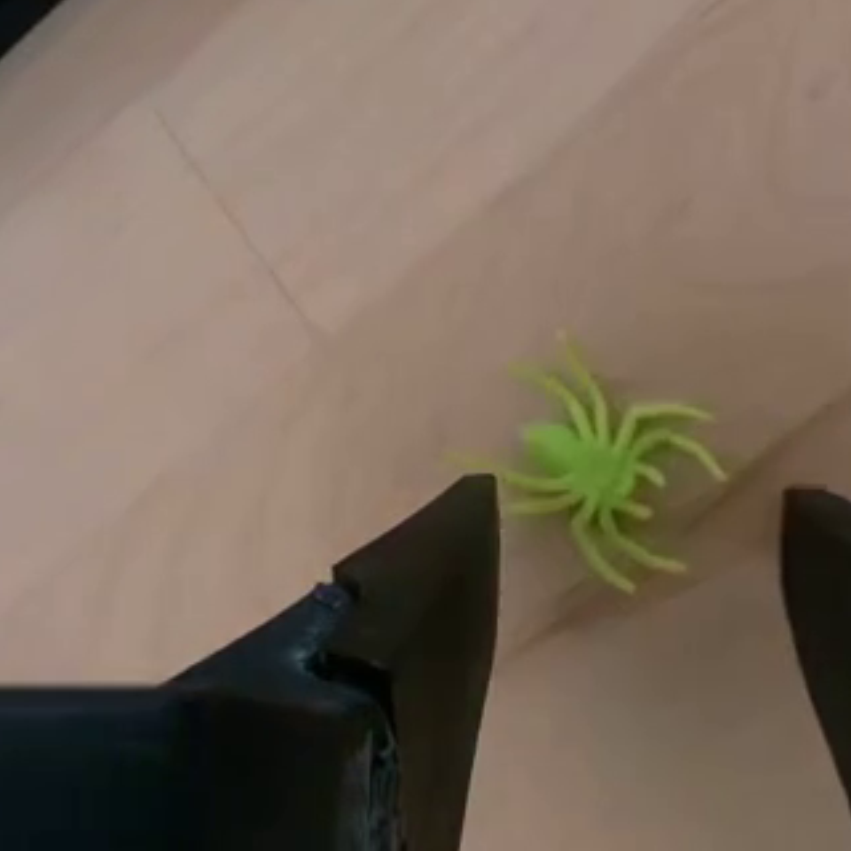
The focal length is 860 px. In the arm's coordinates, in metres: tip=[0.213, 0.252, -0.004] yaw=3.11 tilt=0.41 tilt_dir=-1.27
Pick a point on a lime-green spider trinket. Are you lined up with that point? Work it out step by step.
Lime-green spider trinket: pixel (589, 456)
Spot straight below the gripper: (637, 527)
Error right in the image: about -0.006 m
Error up in the image: about 0.010 m
Image right, in the arm's axes = (cos(yaw), sin(yaw)) = (cos(3.11), sin(3.11)) = (-1.000, 0.032)
Image up, in the arm's axes = (-sin(yaw), cos(yaw)) = (-0.032, -1.000)
Move = error right * image right + error up * image up = -0.006 * (-1.000, 0.032) + 0.010 * (-0.032, -1.000) = (0.006, -0.010) m
Target = tip + move = (0.213, 0.252) + (0.006, -0.010) = (0.219, 0.242) m
Distance to move = sqrt(0.006^2 + (-0.010)^2) = 0.012 m
Lined up (within 0.02 m)? 0.012 < 0.02, so yes
